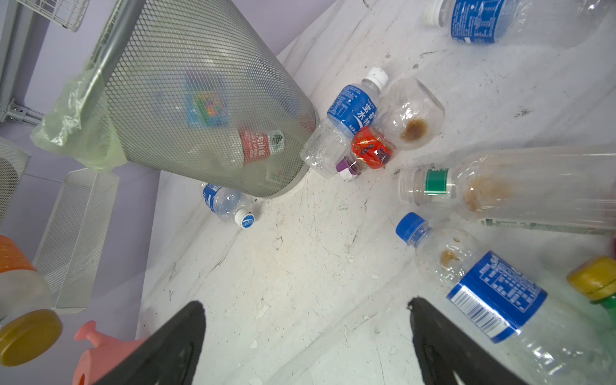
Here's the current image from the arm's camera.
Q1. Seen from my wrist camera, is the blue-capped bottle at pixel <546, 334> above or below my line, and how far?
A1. Down: 6.7 centimetres

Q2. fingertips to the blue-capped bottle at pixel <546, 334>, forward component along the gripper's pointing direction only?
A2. 2.8 centimetres

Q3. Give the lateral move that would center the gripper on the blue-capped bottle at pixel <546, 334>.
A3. Right: 16.9 centimetres

